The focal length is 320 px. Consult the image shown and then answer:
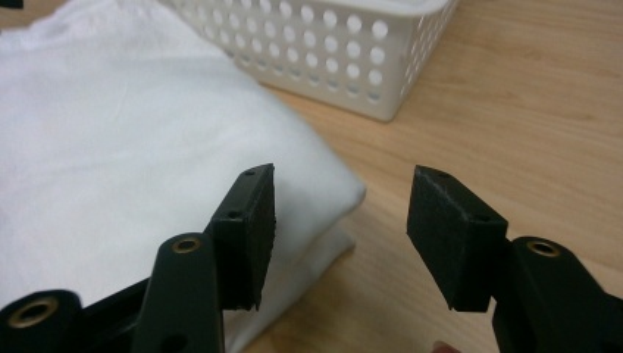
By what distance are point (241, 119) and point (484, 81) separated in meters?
0.198

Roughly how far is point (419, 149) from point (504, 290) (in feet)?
0.499

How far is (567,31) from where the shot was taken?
0.914 feet

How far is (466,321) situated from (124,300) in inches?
5.66

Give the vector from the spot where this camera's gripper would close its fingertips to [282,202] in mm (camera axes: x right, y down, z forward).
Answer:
(-19, 3, 2)

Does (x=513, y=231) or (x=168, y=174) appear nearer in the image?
(x=168, y=174)

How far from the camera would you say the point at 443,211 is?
80 mm

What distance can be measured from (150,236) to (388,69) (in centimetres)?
15.2

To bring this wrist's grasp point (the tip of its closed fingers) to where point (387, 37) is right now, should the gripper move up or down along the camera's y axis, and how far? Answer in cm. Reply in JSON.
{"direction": "up", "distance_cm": 8.1}

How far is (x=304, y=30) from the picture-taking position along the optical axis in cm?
19.6

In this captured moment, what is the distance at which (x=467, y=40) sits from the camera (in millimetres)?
280

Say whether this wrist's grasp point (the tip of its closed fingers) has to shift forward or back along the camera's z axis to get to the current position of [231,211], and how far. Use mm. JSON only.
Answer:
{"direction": "back", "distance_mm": 40}

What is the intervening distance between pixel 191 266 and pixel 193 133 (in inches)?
3.93

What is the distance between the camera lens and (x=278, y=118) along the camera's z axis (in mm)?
151

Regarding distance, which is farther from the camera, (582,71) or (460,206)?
(582,71)

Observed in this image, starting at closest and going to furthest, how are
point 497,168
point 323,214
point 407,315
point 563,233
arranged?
point 323,214, point 407,315, point 563,233, point 497,168

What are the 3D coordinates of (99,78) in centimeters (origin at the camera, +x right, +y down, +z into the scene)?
(-11.2, -5.1, 16.7)

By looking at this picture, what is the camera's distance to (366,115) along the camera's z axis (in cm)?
22.6

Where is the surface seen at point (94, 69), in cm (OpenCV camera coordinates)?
(-11.7, -5.8, 17.2)

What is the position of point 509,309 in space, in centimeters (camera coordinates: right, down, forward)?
(4.0, 2.7, 6.5)

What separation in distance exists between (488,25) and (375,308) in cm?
27.9

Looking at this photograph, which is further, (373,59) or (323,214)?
(373,59)

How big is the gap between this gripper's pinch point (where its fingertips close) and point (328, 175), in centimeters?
1.8

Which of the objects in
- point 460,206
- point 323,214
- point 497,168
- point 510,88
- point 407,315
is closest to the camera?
point 460,206

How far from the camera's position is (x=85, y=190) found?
0.133 meters

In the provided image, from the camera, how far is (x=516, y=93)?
235 millimetres

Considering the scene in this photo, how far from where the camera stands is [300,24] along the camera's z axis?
0.194 metres
